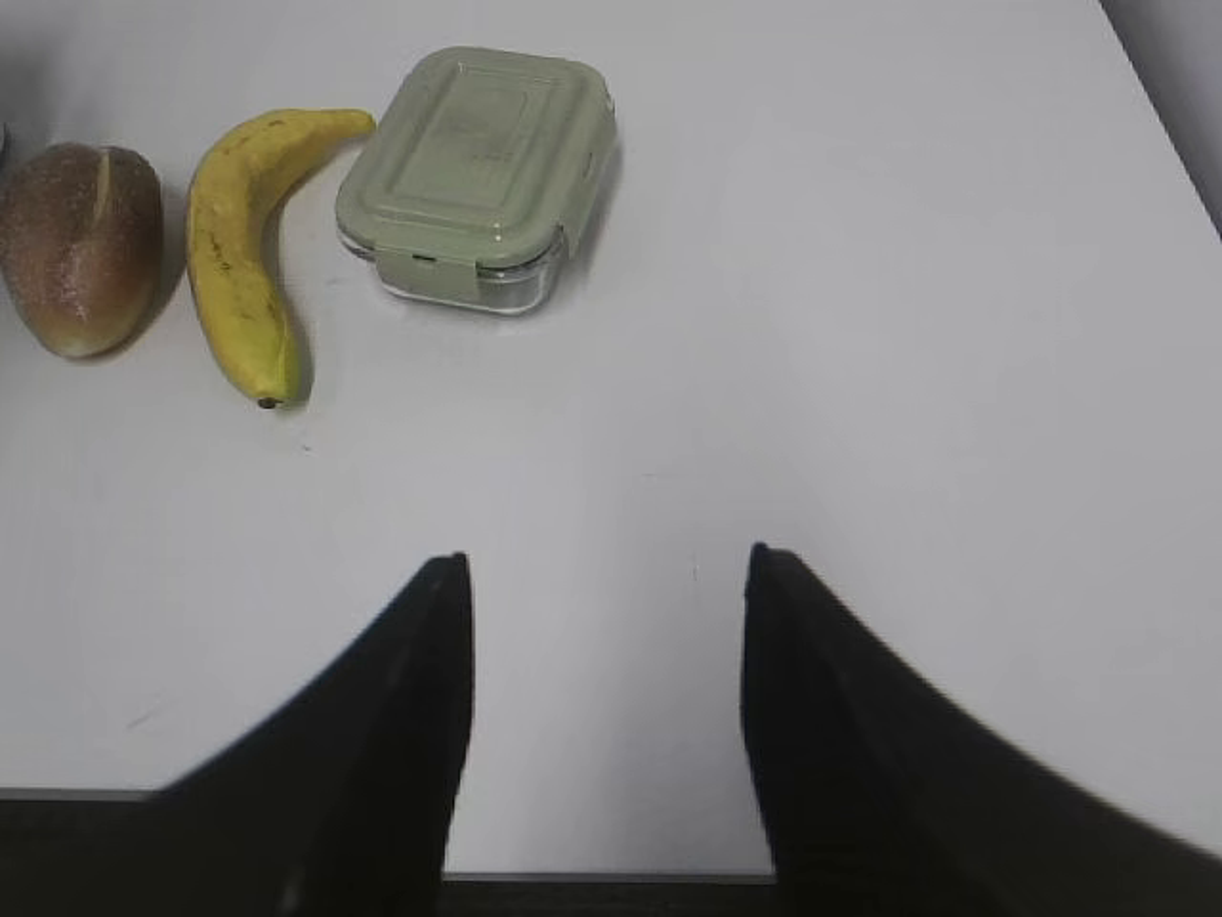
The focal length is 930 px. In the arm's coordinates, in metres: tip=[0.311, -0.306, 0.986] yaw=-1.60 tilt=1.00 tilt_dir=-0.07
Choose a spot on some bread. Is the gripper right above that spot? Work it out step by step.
Bread: at (77, 247)
Where the gripper would land: (553, 875)
Offset right in the image ≈ -0.208 m
Offset up in the image ≈ 0.246 m
Image right, in the arm's axes = (cos(yaw), sin(yaw)) = (cos(-1.60), sin(-1.60)) = (-0.029, -1.000)
Image up, in the arm's axes = (-sin(yaw), cos(yaw)) = (1.000, -0.029)
Move = offset right * image right + offset up * image up = -0.208 * (-0.029, -1.000) + 0.246 * (1.000, -0.029) = (0.252, 0.201) m
Target = tip + move = (0.311, -0.306) + (0.252, 0.201) = (0.563, -0.105) m
Length of the move = sqrt(0.252^2 + 0.201^2) = 0.322 m
Lined up (within 0.02 m)? 0.322 >= 0.02, so no
